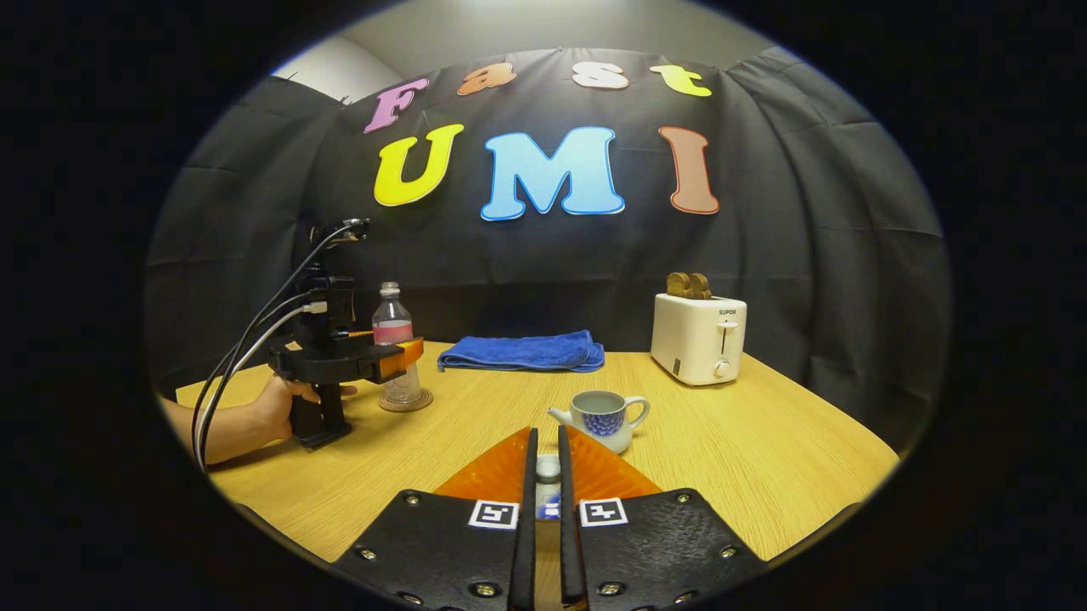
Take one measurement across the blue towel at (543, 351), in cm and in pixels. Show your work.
Real size ~ 34.3 cm
Edges: (444, 351), (603, 351)
Size in the image = 603 - 444 = 159 px
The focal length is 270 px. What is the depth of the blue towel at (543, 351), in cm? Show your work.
Distance from the camera = focal length * real size / size in the image = 270 * 34.3 / 159 = 58.2 cm
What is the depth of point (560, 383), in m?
0.466
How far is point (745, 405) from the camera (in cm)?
30.9
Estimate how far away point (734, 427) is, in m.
0.259
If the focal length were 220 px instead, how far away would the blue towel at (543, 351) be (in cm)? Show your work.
Distance from the camera = focal length * real size / size in the image = 220 * 34.3 / 159 = 47.5 cm
